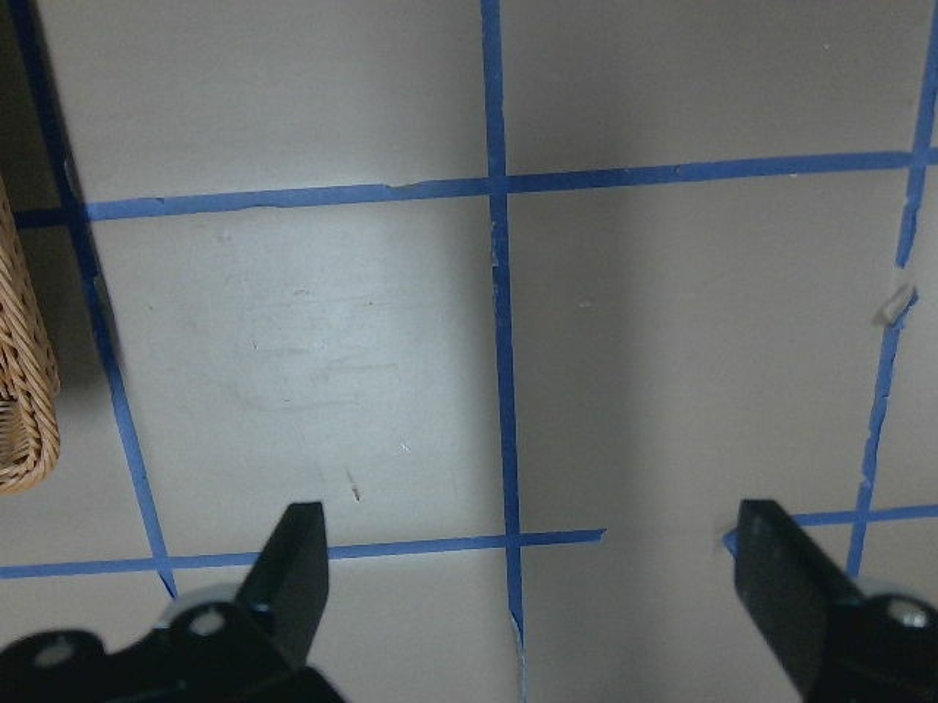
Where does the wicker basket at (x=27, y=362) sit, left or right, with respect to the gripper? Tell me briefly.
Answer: From what I can see, left.
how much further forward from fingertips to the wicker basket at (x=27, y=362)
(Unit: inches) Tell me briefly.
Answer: Still 7.0 inches.
